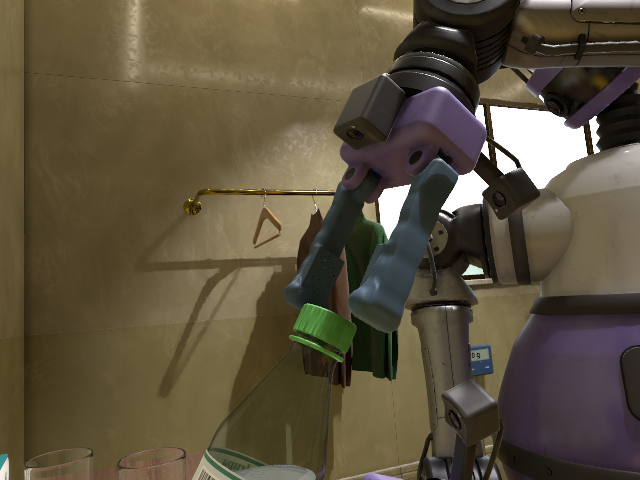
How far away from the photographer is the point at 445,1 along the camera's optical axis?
0.305 m

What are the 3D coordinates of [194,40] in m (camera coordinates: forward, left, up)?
(2.362, 0.607, 0.965)

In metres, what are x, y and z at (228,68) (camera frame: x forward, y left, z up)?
(2.405, 0.451, 0.845)

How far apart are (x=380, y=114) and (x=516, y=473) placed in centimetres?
54.0

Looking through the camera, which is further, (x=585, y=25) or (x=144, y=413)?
(x=144, y=413)

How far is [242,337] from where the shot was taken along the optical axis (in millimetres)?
2241

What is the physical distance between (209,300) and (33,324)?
2.287 feet

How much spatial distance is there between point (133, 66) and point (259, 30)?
2.179 ft

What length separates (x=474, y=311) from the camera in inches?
107.65

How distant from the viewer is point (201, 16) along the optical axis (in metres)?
2.392

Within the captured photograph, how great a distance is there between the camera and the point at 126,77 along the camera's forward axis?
7.277 ft

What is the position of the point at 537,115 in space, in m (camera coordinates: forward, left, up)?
(3.188, -1.421, 0.813)

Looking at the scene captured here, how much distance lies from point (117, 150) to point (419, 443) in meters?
2.035

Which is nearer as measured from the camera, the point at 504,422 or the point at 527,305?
the point at 504,422

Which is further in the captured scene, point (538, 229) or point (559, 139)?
point (559, 139)

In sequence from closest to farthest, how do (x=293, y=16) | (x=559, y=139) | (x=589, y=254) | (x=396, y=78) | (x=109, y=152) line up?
(x=396, y=78)
(x=589, y=254)
(x=109, y=152)
(x=293, y=16)
(x=559, y=139)

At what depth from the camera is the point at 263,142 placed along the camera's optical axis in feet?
7.929

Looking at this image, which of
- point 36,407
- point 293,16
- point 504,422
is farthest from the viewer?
point 293,16

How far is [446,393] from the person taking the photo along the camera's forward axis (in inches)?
11.04

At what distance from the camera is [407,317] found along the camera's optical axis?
101.27 inches

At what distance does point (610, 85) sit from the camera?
0.595m

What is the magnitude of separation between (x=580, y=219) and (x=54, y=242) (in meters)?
2.007

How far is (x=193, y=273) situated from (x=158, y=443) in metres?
0.728
